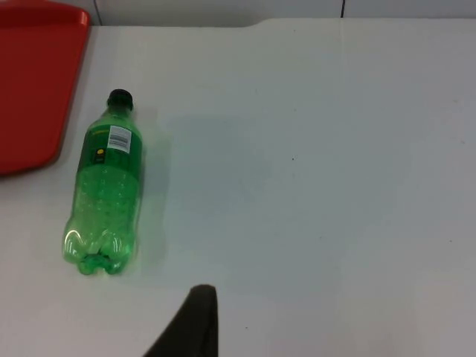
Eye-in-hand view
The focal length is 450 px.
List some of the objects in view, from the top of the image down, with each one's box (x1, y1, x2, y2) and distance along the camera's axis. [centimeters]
1. red plastic tray: [0, 0, 89, 175], 70.9 cm
2. green plastic bottle: [62, 89, 142, 274], 42.1 cm

